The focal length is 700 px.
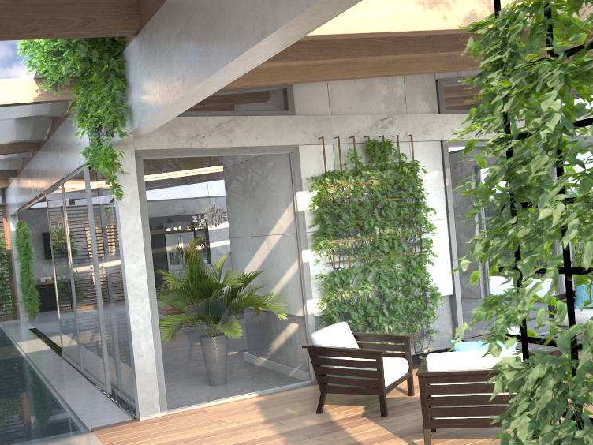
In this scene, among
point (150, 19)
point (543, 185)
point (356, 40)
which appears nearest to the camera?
point (543, 185)

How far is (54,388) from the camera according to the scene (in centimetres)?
898

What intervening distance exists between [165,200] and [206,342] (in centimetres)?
152

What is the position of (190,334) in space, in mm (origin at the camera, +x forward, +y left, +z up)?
(7148, 1088, -1145)

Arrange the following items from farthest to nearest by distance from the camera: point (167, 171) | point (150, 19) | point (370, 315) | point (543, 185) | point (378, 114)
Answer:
point (378, 114) > point (370, 315) > point (167, 171) > point (150, 19) > point (543, 185)

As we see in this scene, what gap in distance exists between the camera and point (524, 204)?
2201mm

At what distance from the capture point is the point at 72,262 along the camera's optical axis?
971 cm

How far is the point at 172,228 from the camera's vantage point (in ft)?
23.4

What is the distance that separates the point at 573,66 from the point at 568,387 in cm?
97

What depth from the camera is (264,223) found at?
7.57 metres

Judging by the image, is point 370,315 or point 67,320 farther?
point 67,320

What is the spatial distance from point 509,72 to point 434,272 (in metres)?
6.61

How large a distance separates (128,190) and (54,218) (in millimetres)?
4616

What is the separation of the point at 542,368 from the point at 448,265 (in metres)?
6.63

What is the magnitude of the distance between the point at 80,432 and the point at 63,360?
4554 millimetres

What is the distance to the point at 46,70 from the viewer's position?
7.03 metres

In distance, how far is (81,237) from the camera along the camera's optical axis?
890 cm

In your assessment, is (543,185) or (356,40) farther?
(356,40)

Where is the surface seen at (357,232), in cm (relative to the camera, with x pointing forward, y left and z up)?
(790, -69, -11)

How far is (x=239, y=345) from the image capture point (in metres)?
7.38

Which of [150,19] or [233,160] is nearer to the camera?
[150,19]

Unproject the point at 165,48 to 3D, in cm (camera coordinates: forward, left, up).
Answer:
(505, 93, 124)

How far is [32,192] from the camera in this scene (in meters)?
13.1
